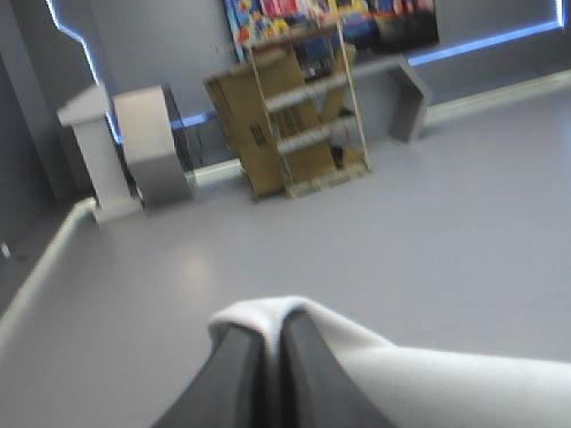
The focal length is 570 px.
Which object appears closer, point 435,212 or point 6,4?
point 435,212

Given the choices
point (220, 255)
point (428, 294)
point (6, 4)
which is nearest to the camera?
point (428, 294)

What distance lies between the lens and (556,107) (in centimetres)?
477.2

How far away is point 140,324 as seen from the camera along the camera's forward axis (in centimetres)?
298.7

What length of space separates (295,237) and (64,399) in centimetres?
157.7

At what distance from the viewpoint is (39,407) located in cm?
249.9

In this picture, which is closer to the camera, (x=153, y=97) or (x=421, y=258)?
(x=421, y=258)

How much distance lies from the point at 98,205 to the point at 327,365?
527.4cm

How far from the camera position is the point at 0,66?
501.2cm

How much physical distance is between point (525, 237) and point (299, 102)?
7.136 feet

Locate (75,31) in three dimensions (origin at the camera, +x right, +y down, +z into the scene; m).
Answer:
(-1.926, -1.676, 5.179)

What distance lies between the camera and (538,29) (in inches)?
211.59

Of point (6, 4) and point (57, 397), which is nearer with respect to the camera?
point (57, 397)

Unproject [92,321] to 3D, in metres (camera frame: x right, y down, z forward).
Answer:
(-1.071, 0.597, 3.172)

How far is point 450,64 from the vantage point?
5.376 metres

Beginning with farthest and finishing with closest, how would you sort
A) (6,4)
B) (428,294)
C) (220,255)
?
1. (6,4)
2. (220,255)
3. (428,294)

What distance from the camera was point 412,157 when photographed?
4.461 m

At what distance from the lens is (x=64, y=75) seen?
5.308 meters

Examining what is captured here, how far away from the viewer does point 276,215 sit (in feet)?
13.076

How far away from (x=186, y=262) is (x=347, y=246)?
108.1cm

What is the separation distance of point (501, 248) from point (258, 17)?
3.327 meters

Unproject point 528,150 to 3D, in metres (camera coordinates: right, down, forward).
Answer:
(1.654, -0.434, 3.948)

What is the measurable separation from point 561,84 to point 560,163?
2217 mm
